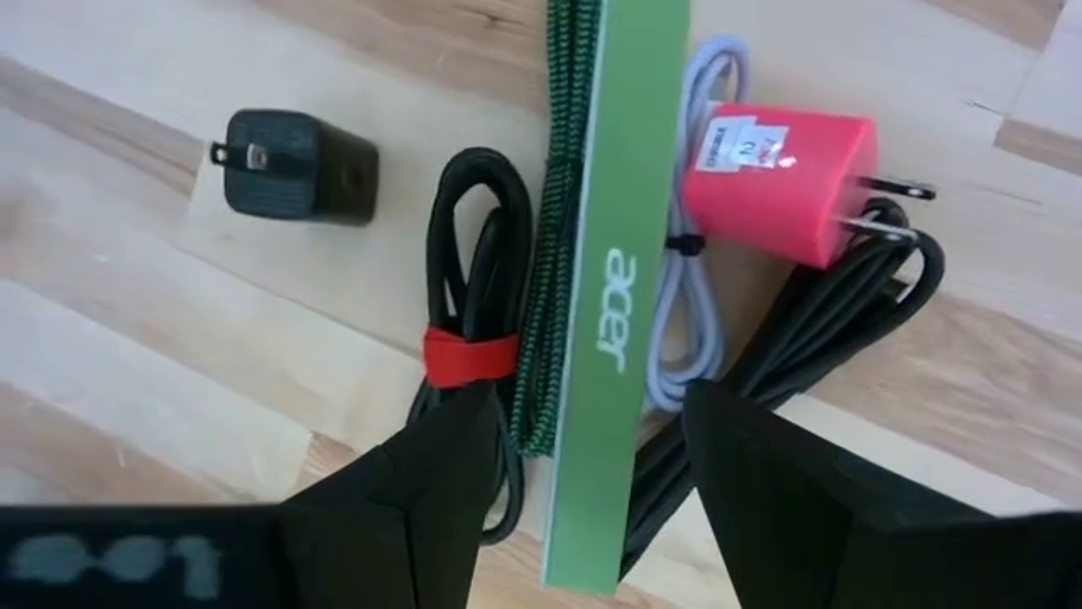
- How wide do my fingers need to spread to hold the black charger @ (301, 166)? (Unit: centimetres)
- about 3.2 centimetres
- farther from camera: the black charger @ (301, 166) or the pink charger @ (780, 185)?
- the black charger
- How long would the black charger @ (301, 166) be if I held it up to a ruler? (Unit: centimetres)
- about 5.2 centimetres
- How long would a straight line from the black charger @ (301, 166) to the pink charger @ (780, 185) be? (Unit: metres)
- about 0.133 metres
